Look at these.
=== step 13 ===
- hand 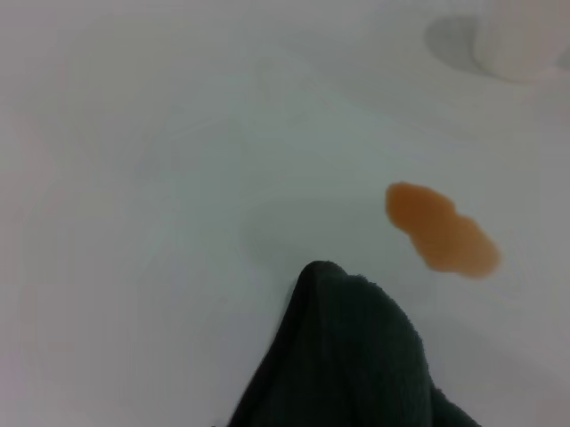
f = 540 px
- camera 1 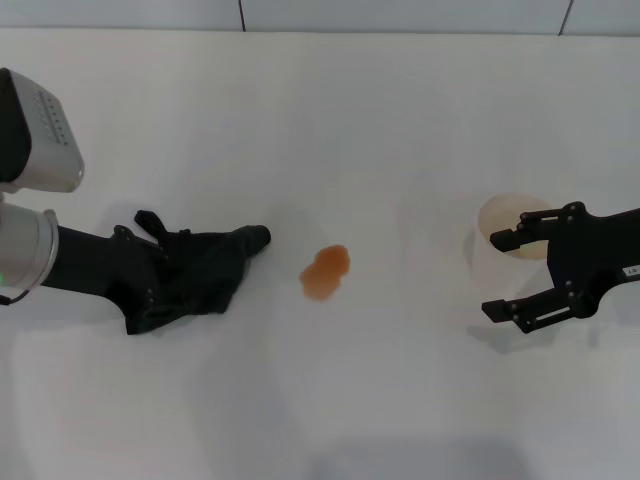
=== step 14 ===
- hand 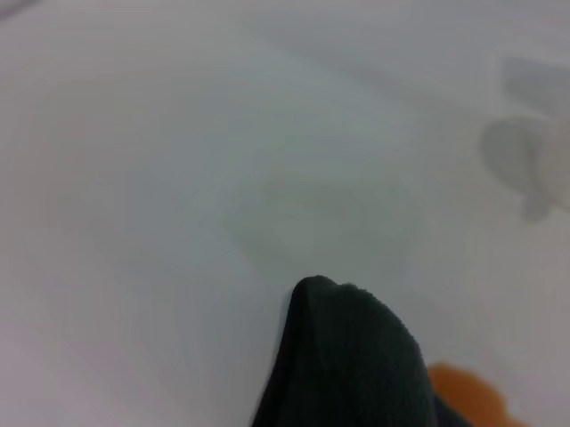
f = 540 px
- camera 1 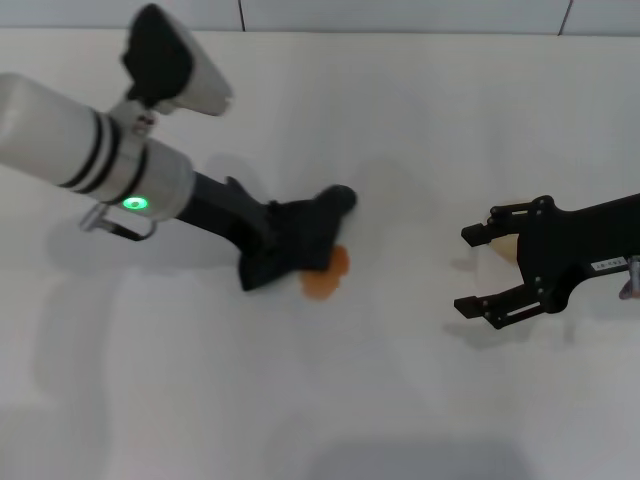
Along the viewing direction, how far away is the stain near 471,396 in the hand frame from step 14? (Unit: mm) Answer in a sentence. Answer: From the look of it, the stain near 471,396 in the hand frame from step 14 is 225mm from the camera.
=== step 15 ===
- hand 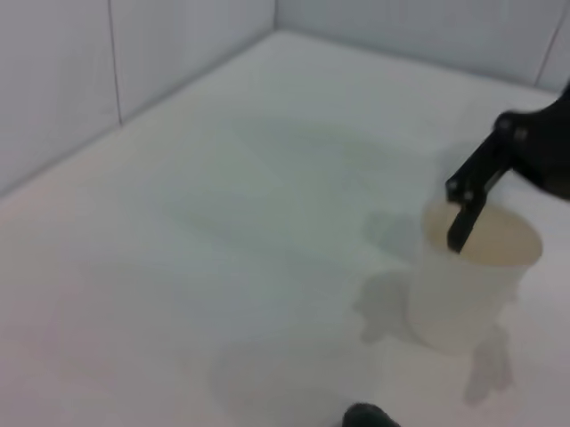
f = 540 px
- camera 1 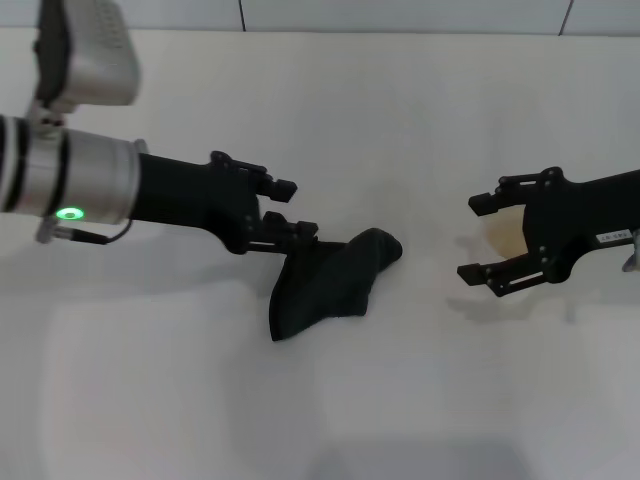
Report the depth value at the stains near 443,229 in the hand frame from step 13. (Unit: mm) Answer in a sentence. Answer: The camera sees the stains near 443,229 in the hand frame from step 13 at a depth of 268mm.
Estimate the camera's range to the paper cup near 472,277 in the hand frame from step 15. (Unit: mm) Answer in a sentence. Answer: The range from the camera to the paper cup near 472,277 in the hand frame from step 15 is 312mm.
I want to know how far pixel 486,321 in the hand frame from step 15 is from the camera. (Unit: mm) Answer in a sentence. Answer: Pixel 486,321 in the hand frame from step 15 has a depth from the camera of 339mm.
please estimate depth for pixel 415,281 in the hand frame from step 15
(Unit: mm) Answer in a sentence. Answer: The picture puts pixel 415,281 in the hand frame from step 15 at a depth of 352mm.
